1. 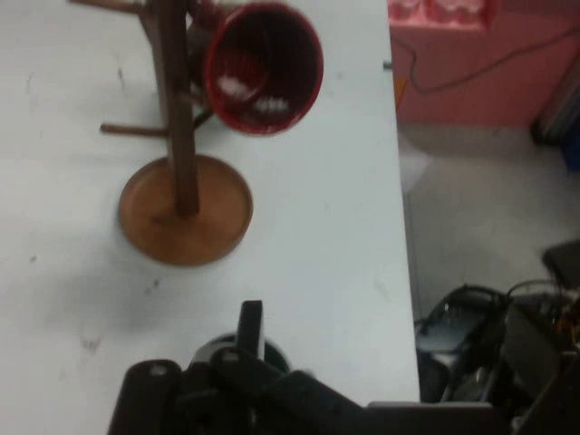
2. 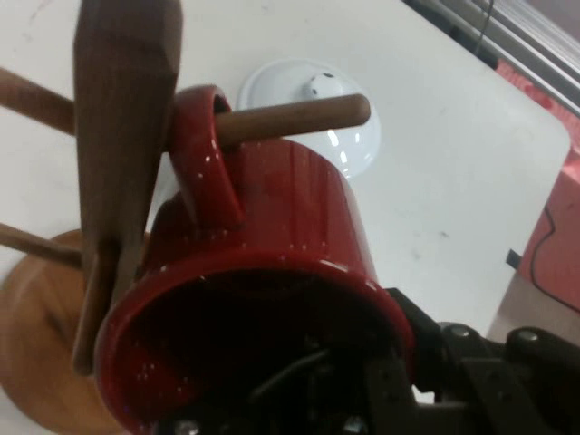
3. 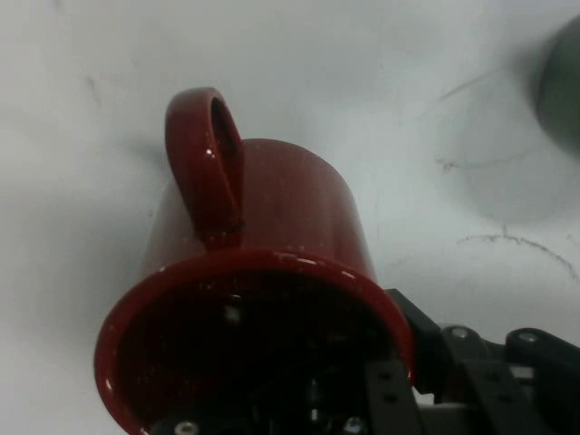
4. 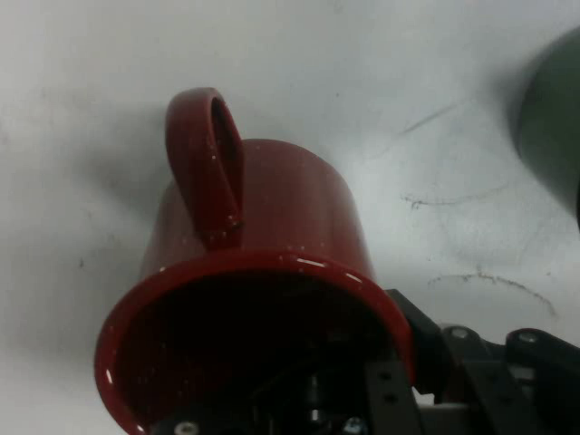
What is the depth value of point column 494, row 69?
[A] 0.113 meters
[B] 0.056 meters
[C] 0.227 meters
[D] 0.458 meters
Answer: [C]
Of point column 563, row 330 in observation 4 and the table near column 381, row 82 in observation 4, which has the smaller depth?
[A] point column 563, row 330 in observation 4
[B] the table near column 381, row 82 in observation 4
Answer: [B]
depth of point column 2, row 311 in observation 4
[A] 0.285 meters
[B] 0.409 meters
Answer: [A]
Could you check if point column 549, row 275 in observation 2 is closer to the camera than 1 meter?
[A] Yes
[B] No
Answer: [B]
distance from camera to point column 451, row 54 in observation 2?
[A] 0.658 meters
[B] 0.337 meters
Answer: [A]
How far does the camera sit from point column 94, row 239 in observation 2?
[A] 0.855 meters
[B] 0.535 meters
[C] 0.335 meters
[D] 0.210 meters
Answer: [D]
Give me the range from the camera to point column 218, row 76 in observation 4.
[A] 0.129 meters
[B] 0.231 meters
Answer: [B]
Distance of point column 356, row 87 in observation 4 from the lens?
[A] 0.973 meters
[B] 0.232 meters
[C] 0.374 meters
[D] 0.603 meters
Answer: [B]
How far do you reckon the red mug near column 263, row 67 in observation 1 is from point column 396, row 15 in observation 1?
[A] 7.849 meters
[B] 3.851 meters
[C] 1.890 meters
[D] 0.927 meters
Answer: [D]
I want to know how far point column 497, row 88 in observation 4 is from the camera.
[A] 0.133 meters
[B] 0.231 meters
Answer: [B]
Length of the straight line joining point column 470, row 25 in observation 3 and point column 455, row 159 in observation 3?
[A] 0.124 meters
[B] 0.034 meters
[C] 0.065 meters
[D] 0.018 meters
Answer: [C]
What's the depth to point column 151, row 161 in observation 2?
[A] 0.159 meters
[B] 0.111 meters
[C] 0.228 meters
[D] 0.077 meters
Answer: [A]
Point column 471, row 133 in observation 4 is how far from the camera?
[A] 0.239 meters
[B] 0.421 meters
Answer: [A]
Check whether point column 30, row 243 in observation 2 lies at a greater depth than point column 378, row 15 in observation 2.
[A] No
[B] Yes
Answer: [A]
